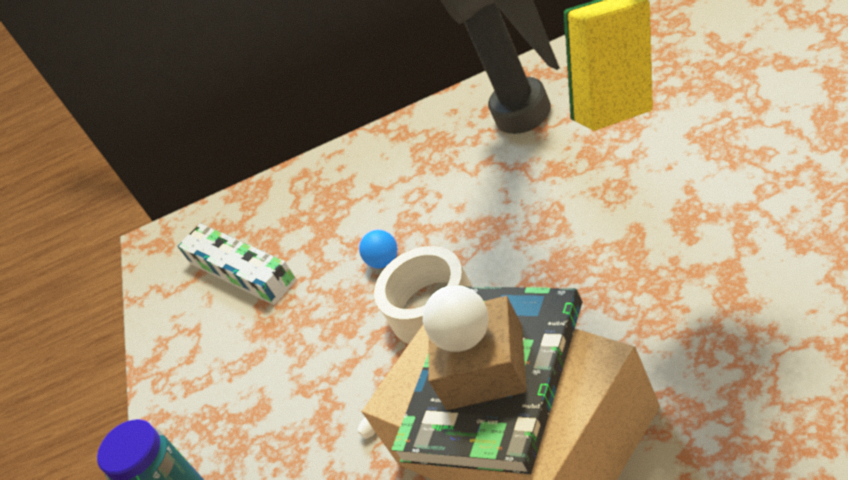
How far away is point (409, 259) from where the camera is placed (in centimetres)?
138.2

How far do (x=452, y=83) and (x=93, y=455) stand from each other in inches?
47.55

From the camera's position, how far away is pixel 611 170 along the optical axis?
4.685ft

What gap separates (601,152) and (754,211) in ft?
0.692

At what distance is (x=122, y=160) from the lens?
180.7 centimetres

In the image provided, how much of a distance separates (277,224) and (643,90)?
23.60 inches

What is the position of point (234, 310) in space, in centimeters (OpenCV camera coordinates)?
(-22.4, 8.4, 150.5)

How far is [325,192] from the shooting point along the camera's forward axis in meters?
1.590

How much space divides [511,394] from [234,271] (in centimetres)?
49.6

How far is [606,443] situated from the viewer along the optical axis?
1.126 meters

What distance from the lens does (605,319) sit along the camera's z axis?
1287mm

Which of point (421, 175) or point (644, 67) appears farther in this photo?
point (421, 175)

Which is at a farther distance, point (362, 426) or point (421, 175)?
point (421, 175)

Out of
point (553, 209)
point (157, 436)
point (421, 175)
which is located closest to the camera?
point (157, 436)

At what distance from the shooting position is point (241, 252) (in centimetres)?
151.5

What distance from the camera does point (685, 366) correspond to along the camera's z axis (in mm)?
1213

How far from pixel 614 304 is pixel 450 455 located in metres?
0.289

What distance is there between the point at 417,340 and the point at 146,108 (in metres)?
0.707

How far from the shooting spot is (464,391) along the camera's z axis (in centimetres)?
111.1

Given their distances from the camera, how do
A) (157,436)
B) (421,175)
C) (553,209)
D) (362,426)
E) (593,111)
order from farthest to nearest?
1. (421,175)
2. (553,209)
3. (362,426)
4. (157,436)
5. (593,111)

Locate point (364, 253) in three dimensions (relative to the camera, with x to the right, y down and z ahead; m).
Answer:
(-0.067, 0.015, 1.434)

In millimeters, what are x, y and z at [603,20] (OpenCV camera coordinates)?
(153, -187, 1080)

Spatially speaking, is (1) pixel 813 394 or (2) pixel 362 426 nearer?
(1) pixel 813 394
